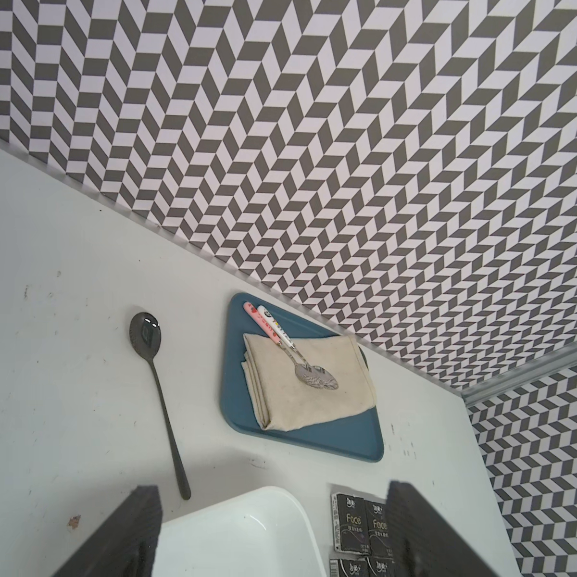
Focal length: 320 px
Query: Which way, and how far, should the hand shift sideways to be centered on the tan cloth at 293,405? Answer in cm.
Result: 6.2 centimeters to the right
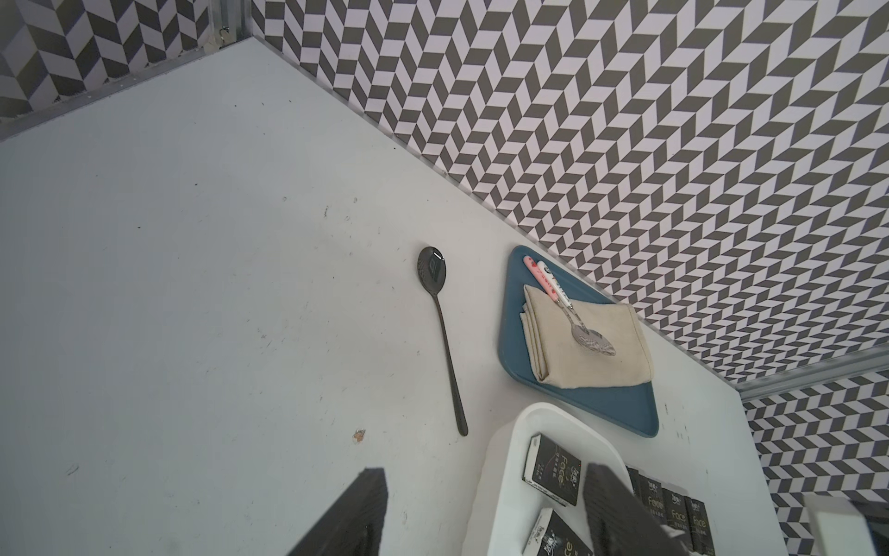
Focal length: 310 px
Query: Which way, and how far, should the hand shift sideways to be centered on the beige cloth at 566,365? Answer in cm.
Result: 14.1 centimeters to the right
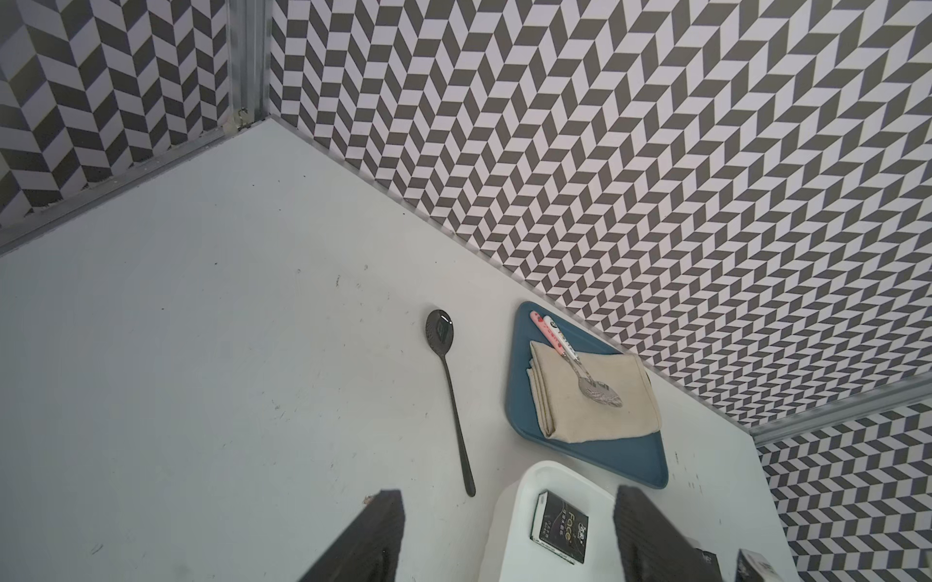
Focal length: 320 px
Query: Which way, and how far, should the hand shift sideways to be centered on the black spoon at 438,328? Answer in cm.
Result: 6.4 centimeters to the left
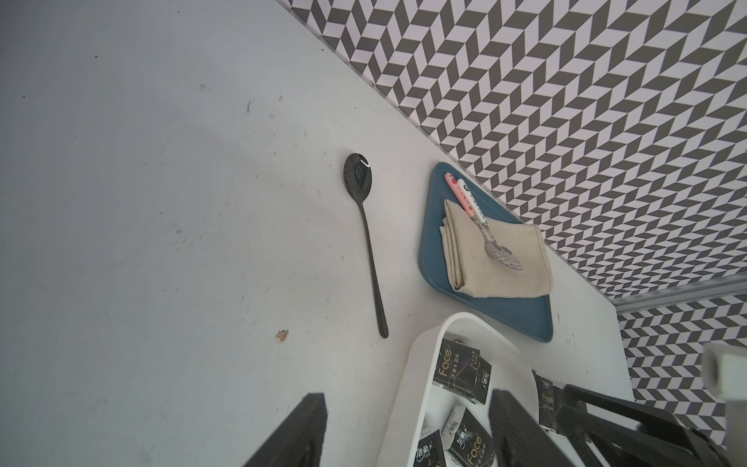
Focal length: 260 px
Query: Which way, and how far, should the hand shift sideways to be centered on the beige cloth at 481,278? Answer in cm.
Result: 13.7 centimeters to the right
